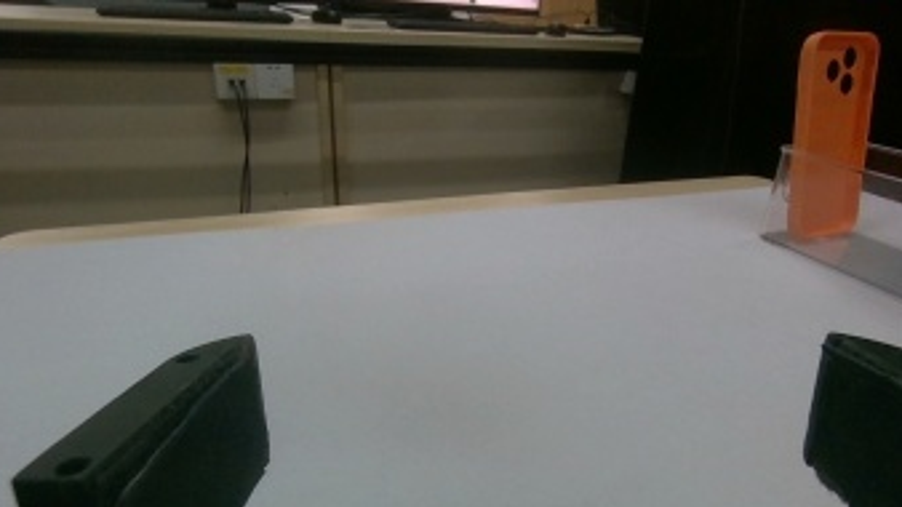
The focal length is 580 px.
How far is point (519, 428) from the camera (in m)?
0.247
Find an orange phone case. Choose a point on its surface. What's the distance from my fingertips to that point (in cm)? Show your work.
Where the fingertips would meet: at (528, 358), depth: about 11.4 cm
Orange phone case: at (841, 52), depth: about 44.0 cm
Ahead = object depth - fingertip depth = 44.0 - 11.4 = 32.6 cm
Right of the fingertips: about 26.8 cm
Down from the fingertips: about -21.3 cm
Total distance = sqrt(ahead^2 + right^2 + down^2) = sqrt(32.6^2 + 26.8^2 + (-21.3)^2) = 47.3 cm
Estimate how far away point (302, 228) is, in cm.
42.1
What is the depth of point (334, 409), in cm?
25.0
